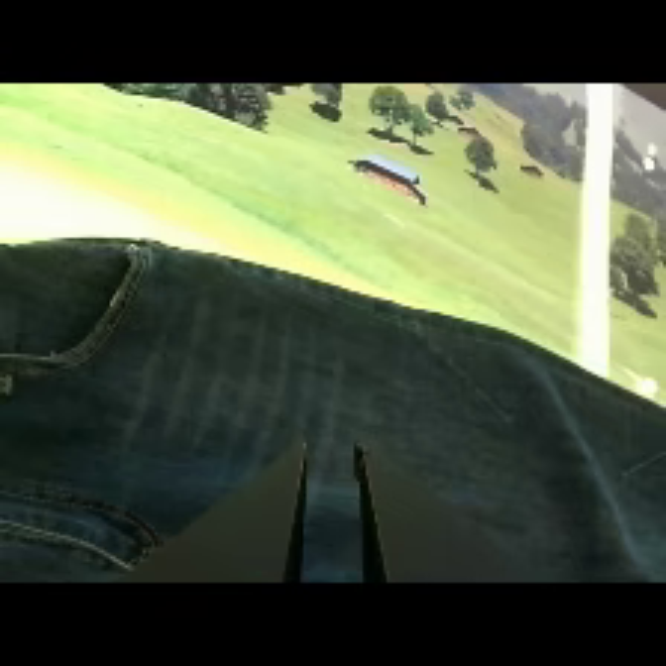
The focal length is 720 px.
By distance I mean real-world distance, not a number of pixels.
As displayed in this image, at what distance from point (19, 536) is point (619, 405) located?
0.487 meters

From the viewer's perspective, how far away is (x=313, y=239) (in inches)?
21.98

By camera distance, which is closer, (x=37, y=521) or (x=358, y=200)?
(x=37, y=521)

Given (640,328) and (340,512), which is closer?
(340,512)

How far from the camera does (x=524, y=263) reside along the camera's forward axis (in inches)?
25.33

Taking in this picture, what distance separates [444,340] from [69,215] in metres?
0.293

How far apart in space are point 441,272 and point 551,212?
0.156m

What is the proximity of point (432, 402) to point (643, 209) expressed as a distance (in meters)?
0.365

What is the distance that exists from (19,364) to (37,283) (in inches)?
2.18

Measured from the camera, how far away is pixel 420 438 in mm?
529

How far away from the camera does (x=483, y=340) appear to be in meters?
0.580

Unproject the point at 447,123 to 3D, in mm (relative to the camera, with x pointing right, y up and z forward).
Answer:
(126, 205, 661)

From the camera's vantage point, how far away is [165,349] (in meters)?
0.468

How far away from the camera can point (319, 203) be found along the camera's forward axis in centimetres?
57.3

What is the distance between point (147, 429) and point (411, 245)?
27.6 centimetres

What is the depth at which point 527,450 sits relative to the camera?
0.558 m

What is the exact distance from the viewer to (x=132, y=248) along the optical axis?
0.473 meters

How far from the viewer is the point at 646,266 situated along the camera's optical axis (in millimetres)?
709

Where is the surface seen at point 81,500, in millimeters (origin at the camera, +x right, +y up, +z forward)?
(-132, -90, 409)

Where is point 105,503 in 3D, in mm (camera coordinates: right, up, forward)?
(-120, -93, 416)
